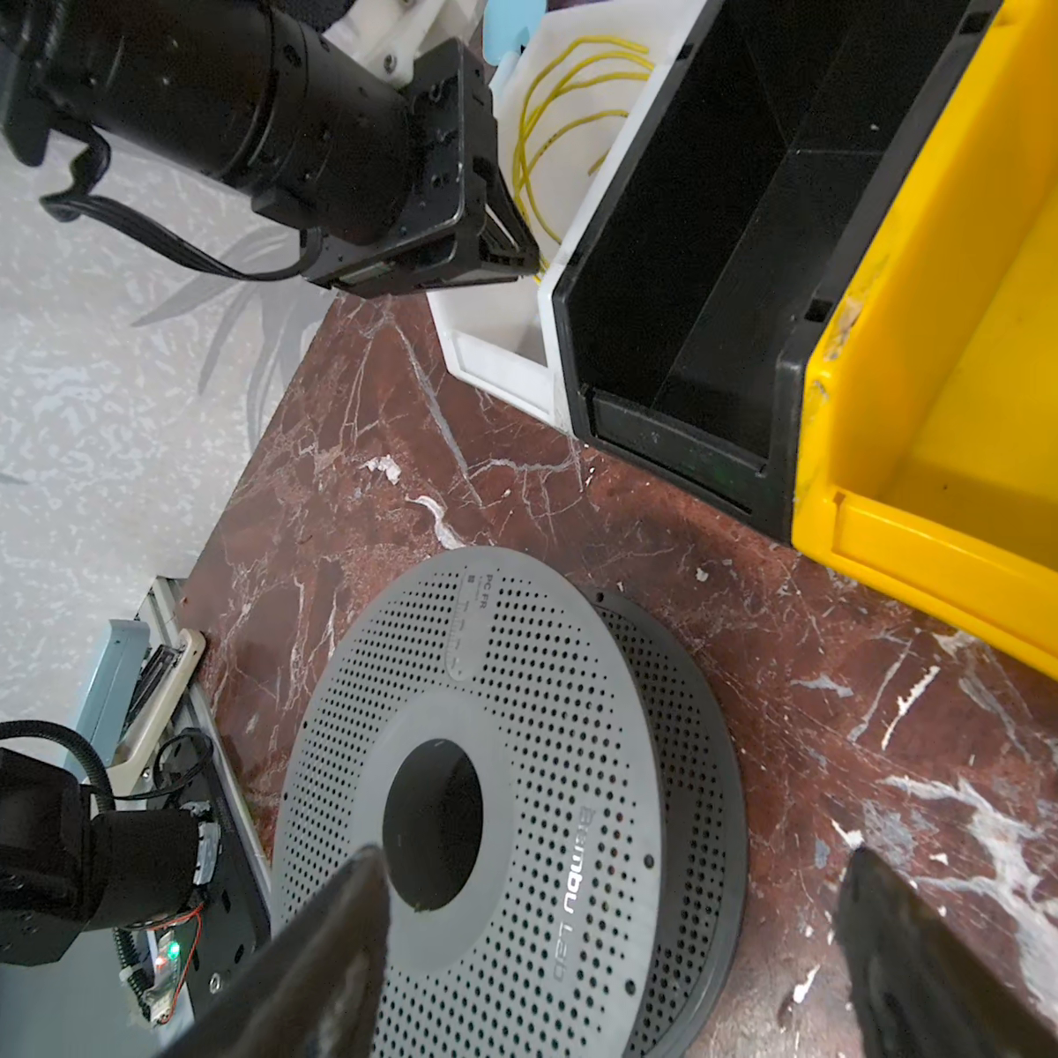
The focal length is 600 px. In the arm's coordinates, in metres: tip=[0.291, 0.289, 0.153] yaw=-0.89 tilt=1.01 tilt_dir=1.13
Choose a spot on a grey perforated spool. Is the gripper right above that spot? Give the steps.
Grey perforated spool: at (505, 787)
Spot straight below the gripper: (840, 835)
Offset right in the image ≈ -0.093 m
Offset up in the image ≈ 0.015 m
Image right, in the arm's axes = (cos(yaw), sin(yaw)) = (cos(-0.89), sin(-0.89)) = (0.629, -0.777)
Image up, in the arm's axes = (-sin(yaw), cos(yaw)) = (0.777, 0.629)
Move = offset right × image right + offset up × image up = -0.093 × (0.629, -0.777) + 0.015 × (0.777, 0.629) = (-0.047, 0.082) m
Target = tip + move = (0.291, 0.289) + (-0.047, 0.082) = (0.244, 0.371) m
Distance to move = √((-0.047)² + 0.082²) = 0.095 m
Lined up (within 0.02 m)? 0.095 ≥ 0.02, so no
